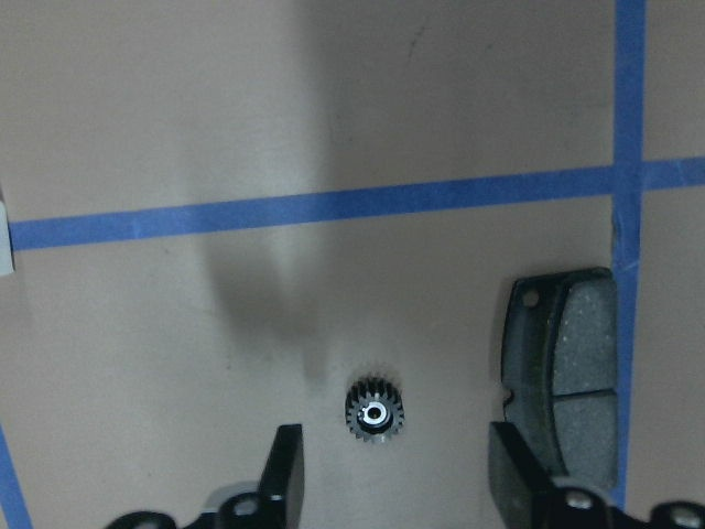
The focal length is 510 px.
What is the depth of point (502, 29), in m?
0.165
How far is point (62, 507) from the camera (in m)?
0.206
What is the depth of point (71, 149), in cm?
17.0
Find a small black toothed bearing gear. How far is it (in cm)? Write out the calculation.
Pixel: (372, 402)
Opposite edges: (374, 377), (374, 442)
Size in the image = 442 - 377 = 65 px
True size ~ 2.6 cm
Depth = focal length * true size / size in the image = 510 * 2.6 / 65 = 20.4 cm
